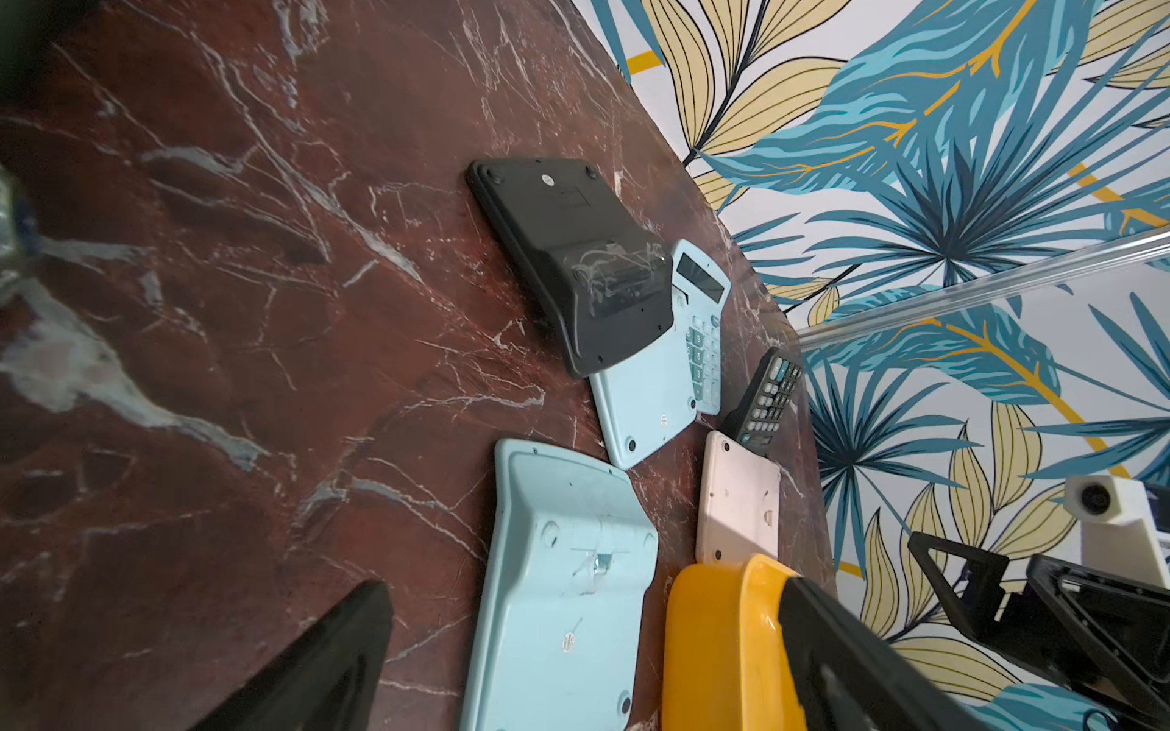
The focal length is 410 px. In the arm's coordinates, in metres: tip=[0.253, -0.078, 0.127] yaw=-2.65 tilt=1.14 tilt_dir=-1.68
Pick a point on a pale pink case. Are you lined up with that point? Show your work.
Pale pink case: pixel (741, 476)
Going straight down, the gripper lands at: (355, 572)
Error right in the image: about 0.342 m
Error up in the image: about 0.065 m
Image right, in the arm's axes = (cos(yaw), sin(yaw)) = (cos(-2.65), sin(-2.65)) = (-0.882, -0.472)
Image up, in the arm's axes = (-sin(yaw), cos(yaw)) = (0.472, -0.882)
Move = error right * image right + error up * image up = 0.342 * (-0.882, -0.472) + 0.065 * (0.472, -0.882) = (-0.271, -0.219) m
New position = tip + move = (0.253, -0.078) + (-0.271, -0.219) = (-0.018, -0.297) m
Distance to move = sqrt((-0.271)^2 + (-0.219)^2) = 0.348 m
Lined up (within 0.02 m)? 0.348 >= 0.02, so no
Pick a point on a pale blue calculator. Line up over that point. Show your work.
Pale blue calculator: pixel (574, 539)
Going straight down, the gripper lands at: (355, 572)
Error right in the image: about 0.090 m
Error up in the image: about 0.011 m
Image right, in the arm's axes = (cos(yaw), sin(yaw)) = (cos(-2.65), sin(-2.65)) = (-0.882, -0.472)
Image up, in the arm's axes = (-sin(yaw), cos(yaw)) = (0.472, -0.882)
Move = error right * image right + error up * image up = 0.090 * (-0.882, -0.472) + 0.011 * (0.472, -0.882) = (-0.074, -0.052) m
New position = tip + move = (0.253, -0.078) + (-0.074, -0.052) = (0.179, -0.130) m
Distance to move = sqrt((-0.074)^2 + (-0.052)^2) = 0.090 m
Lined up before the move (within 0.02 m)? 0.090 >= 0.02, so no
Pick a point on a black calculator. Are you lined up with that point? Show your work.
Black calculator: pixel (753, 422)
Going straight down, the gripper lands at: (355, 572)
Error right in the image: about 0.372 m
Error up in the image: about 0.120 m
Image right, in the arm's axes = (cos(yaw), sin(yaw)) = (cos(-2.65), sin(-2.65)) = (-0.882, -0.472)
Image up, in the arm's axes = (-sin(yaw), cos(yaw)) = (0.472, -0.882)
Move = error right * image right + error up * image up = 0.372 * (-0.882, -0.472) + 0.120 * (0.472, -0.882) = (-0.271, -0.281) m
New position = tip + move = (0.253, -0.078) + (-0.271, -0.281) = (-0.018, -0.359) m
Distance to move = sqrt((-0.271)^2 + (-0.281)^2) = 0.390 m
Lined up (within 0.02 m)? 0.390 >= 0.02, so no
